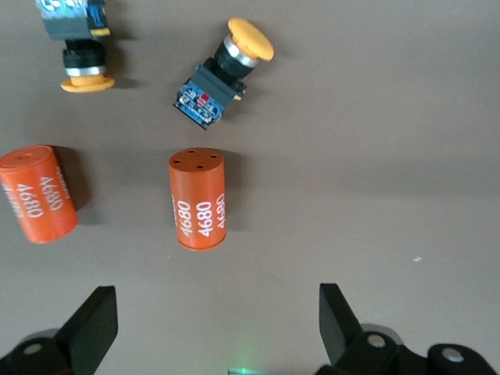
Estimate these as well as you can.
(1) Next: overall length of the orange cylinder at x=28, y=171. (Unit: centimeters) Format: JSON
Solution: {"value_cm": 8.8}
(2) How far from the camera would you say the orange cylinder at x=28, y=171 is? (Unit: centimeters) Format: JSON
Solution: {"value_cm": 29.7}
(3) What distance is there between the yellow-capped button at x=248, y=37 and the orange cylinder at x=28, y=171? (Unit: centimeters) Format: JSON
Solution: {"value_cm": 21.5}
